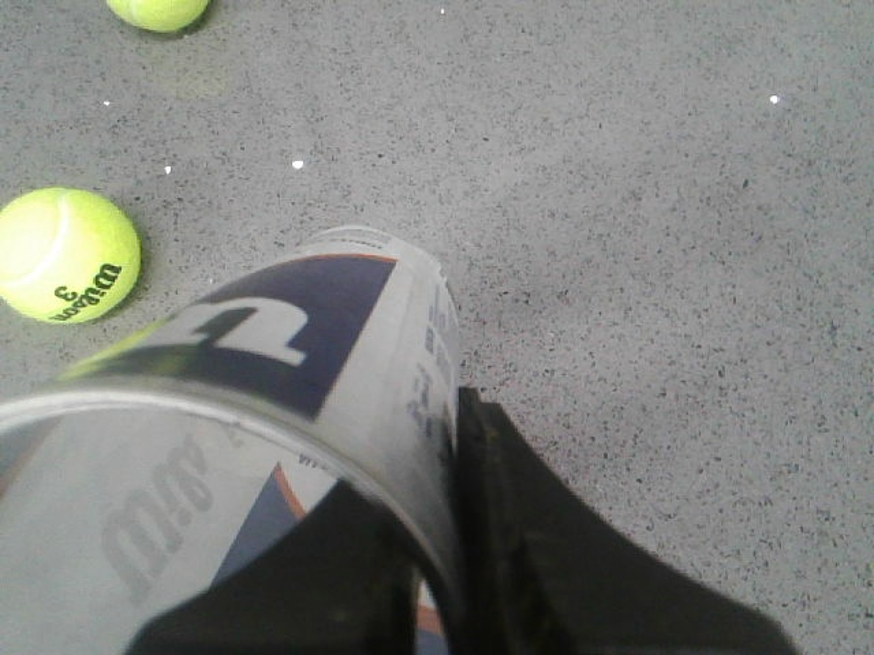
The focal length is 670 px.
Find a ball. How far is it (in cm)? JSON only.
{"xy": [68, 244], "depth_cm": 31.1}
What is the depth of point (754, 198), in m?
0.388
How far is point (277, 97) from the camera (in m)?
0.411
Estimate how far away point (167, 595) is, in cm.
13.8
